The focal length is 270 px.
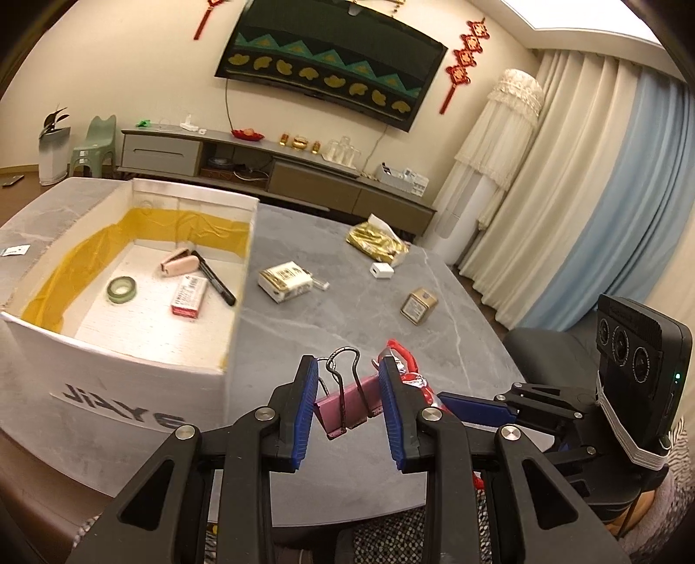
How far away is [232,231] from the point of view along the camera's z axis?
38.8 centimetres

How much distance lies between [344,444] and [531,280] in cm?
174.4

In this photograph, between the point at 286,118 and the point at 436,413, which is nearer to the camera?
the point at 436,413

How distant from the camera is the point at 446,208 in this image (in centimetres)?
181.9

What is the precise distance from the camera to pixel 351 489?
215 millimetres

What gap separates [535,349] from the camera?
81.8cm

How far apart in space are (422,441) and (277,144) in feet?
6.329

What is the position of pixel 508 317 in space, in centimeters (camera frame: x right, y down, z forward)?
(113.6, 16.6, 163.5)

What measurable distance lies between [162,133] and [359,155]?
1329 mm

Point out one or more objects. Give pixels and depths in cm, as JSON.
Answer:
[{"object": "red-and-white packet", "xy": [189, 297], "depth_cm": 30.7}, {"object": "small white cube", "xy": [382, 271], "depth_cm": 56.3}, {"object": "gold tin", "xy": [419, 306], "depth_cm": 47.0}, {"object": "pink case", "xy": [178, 263], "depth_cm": 33.8}, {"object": "pink binder clip", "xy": [343, 406], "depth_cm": 11.0}, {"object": "gold foil packet", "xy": [376, 243], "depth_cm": 63.3}]

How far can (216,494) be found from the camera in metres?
0.166

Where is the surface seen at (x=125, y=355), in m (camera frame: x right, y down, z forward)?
(-0.136, 0.038, 0.119)

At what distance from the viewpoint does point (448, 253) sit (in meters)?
1.982

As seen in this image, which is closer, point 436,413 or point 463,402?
point 436,413

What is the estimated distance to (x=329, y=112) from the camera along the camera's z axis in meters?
1.559

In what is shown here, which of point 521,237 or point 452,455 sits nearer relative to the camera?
point 452,455

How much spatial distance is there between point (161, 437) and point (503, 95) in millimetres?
2280

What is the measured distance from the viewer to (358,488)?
0.218 m
